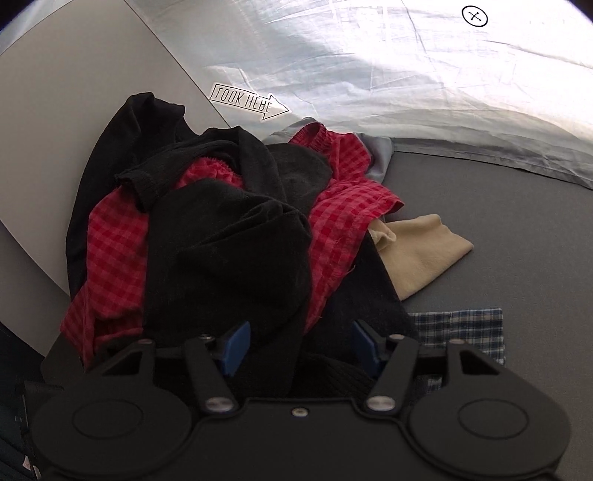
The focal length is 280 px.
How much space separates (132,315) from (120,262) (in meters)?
0.052

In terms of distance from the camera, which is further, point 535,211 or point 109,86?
point 109,86

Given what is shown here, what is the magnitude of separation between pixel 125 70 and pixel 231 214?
353 mm

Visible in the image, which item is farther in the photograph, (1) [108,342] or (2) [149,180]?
(2) [149,180]

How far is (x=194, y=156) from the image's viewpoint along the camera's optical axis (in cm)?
27.3

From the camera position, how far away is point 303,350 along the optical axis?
0.212 m

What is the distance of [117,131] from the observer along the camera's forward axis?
10.33 inches

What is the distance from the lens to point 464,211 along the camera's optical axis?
26.1cm

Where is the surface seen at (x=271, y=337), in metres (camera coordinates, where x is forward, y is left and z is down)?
(0.187, 0.022, 0.056)

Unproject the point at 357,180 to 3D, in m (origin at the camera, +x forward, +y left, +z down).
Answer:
(0.332, -0.068, -0.096)

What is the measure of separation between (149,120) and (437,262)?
0.384 m

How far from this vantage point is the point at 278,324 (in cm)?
18.7

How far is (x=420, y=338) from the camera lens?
0.199 m

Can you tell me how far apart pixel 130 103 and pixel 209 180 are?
0.178m

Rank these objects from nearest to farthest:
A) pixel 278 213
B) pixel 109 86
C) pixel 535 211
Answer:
pixel 278 213 < pixel 535 211 < pixel 109 86

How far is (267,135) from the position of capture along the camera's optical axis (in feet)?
1.523

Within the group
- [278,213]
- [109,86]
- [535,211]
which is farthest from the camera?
[109,86]

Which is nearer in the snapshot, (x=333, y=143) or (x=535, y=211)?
(x=535, y=211)

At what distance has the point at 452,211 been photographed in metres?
0.269

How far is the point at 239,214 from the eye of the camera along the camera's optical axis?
0.200 metres

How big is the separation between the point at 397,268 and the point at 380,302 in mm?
42

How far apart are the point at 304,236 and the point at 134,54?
0.427m

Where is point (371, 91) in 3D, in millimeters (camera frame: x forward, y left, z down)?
(348, -102, -247)
